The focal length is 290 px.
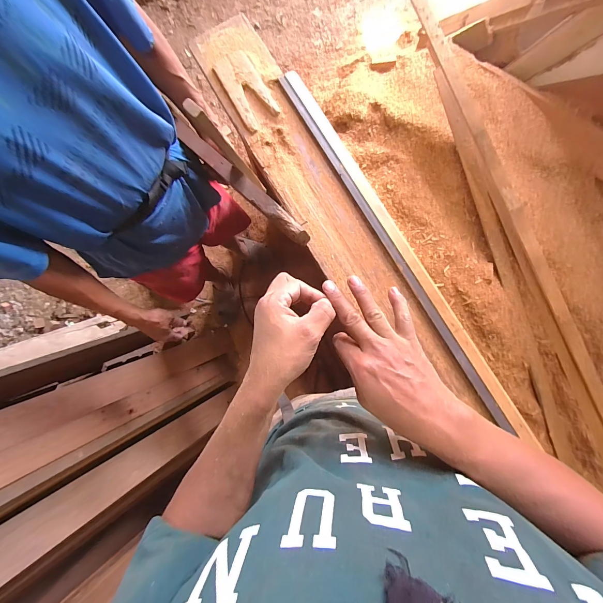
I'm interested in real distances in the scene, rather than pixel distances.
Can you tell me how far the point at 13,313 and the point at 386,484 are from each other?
2117 mm

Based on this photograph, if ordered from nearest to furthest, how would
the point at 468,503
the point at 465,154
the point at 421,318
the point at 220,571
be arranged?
the point at 220,571 < the point at 468,503 < the point at 421,318 < the point at 465,154

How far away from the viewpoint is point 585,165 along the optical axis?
888mm

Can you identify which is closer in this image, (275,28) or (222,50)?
(222,50)

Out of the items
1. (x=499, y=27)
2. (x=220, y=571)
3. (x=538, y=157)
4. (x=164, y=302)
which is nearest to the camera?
(x=220, y=571)

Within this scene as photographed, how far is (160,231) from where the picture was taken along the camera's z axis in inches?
25.11

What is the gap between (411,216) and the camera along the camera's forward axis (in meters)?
0.879

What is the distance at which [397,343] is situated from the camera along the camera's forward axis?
0.321 m

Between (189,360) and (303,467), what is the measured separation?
104.2 centimetres

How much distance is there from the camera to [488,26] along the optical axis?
102.5 centimetres

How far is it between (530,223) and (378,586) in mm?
939

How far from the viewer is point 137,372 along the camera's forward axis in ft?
3.336

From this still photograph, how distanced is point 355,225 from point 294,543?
709mm

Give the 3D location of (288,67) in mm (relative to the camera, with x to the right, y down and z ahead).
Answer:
(-73, -1288, 1618)

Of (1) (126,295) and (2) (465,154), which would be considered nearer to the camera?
(2) (465,154)

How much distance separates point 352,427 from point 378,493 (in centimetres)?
12.4

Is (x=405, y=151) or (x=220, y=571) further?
(x=405, y=151)

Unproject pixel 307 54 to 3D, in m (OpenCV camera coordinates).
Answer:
(0.033, -1.381, 1.640)

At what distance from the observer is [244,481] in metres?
0.339

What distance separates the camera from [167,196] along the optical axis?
1.956 ft

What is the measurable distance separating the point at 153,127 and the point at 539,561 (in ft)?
2.322

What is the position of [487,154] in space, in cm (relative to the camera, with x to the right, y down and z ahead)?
(49.8, -39.1, 78.5)

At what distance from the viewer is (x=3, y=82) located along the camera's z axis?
1.102 feet
